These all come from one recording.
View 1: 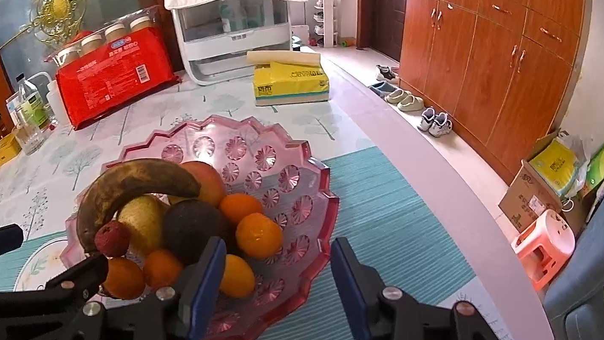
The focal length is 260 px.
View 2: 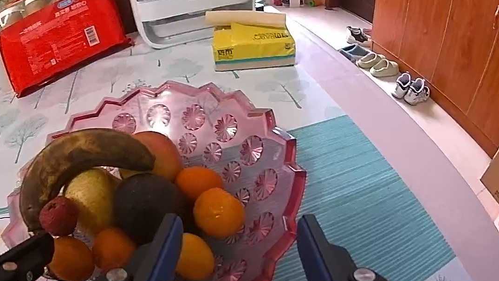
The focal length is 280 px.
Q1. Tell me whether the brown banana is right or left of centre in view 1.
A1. Left.

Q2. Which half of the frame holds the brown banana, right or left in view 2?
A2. Left.

